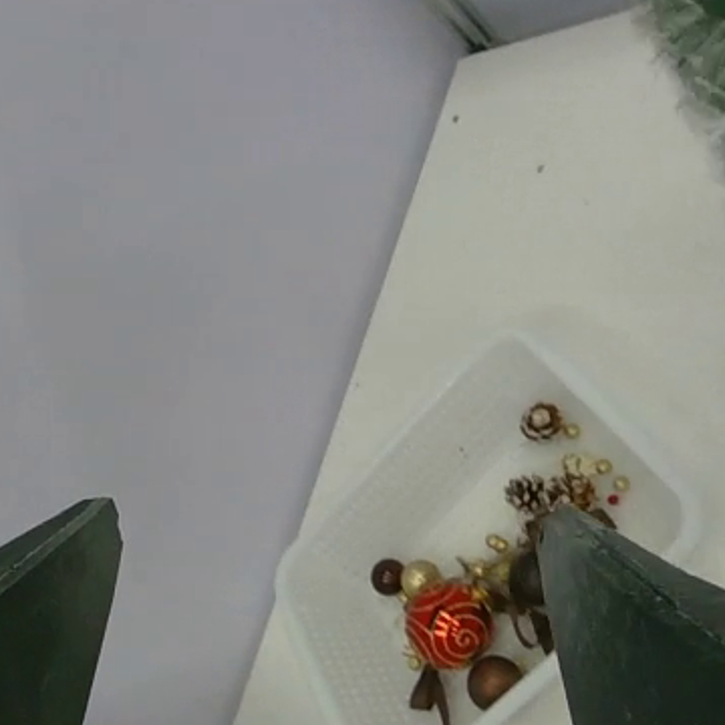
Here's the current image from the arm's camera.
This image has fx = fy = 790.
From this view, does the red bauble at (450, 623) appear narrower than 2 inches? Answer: no
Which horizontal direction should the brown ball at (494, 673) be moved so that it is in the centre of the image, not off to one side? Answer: left
